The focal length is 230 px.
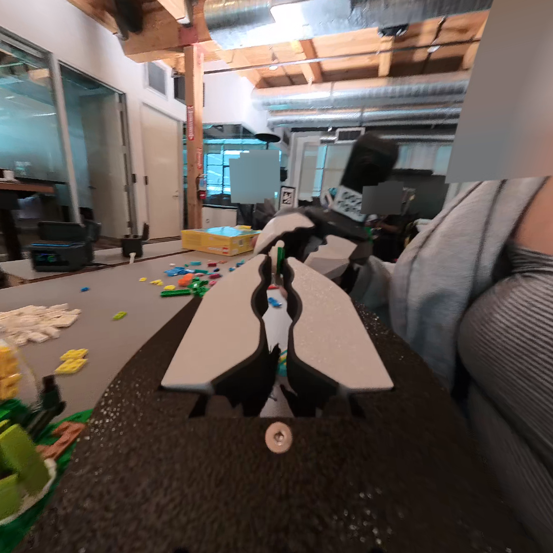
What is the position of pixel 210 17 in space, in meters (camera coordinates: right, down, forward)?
(-0.689, -2.716, 2.429)

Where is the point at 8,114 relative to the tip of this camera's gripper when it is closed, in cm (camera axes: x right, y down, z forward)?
(-310.7, -187.0, 254.9)

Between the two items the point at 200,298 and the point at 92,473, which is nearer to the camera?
the point at 92,473

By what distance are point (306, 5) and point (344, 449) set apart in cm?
318.1

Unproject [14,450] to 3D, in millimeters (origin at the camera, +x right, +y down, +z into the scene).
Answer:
(-116, 77, 103)

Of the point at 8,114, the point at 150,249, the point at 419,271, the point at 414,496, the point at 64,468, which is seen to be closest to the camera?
the point at 414,496

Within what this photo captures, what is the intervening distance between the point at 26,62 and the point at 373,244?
4712 mm

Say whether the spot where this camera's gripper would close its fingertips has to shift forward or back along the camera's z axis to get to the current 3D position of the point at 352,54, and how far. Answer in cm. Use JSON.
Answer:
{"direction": "forward", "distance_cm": 327.8}

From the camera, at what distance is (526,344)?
0.565 feet

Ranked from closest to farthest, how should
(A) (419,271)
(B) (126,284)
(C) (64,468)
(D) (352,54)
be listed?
(C) (64,468), (A) (419,271), (B) (126,284), (D) (352,54)

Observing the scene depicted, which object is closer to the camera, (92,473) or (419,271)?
(92,473)

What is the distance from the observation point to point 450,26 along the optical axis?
10.229ft

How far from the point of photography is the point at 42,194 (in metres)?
3.193

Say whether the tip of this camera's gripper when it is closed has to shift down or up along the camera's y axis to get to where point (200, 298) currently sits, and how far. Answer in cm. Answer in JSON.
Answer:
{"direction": "down", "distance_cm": 1.9}

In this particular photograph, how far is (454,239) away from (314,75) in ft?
17.589

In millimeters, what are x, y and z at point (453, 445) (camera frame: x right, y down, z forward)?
(40, 38, 52)

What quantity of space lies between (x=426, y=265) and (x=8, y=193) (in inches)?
75.56

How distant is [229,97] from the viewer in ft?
14.833

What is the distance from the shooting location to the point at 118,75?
140.80 inches

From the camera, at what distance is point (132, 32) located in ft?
11.361

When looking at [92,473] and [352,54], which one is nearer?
[92,473]

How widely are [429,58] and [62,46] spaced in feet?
17.477

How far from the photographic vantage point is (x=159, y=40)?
3.340 meters

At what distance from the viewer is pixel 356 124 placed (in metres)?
4.992

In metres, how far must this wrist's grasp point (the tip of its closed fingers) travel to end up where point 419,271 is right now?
0.224

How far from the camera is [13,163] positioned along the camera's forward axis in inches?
110.24

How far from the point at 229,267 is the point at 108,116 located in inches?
193.62
